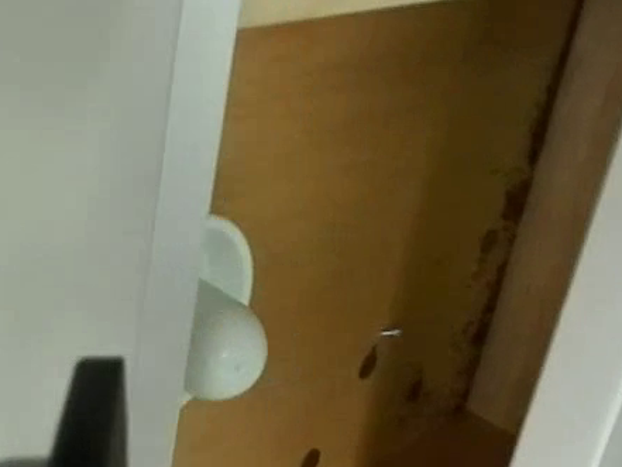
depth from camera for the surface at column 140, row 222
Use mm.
It's roughly 246 mm from the lens.
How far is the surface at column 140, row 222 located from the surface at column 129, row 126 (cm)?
Around 2.3 cm.
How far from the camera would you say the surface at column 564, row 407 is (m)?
The depth is 0.512 m.
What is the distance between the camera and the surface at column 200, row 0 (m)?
Somewhere near 0.223 m.
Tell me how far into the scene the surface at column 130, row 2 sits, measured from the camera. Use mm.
It's 229 mm away.
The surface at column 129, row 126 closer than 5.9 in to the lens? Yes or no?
No
